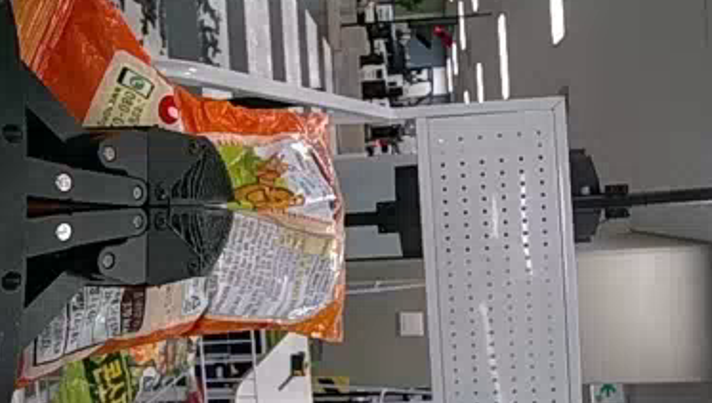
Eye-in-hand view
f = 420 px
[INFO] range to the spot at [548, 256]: 53.1 centimeters.
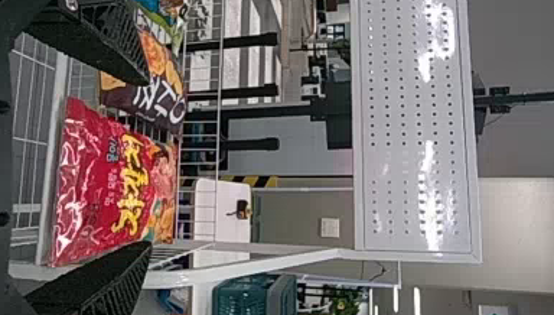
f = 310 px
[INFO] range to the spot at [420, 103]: 53.2 centimeters.
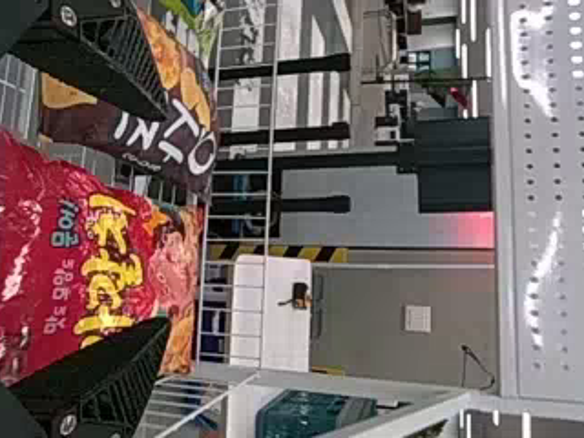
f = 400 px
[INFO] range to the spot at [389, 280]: 205.1 centimeters.
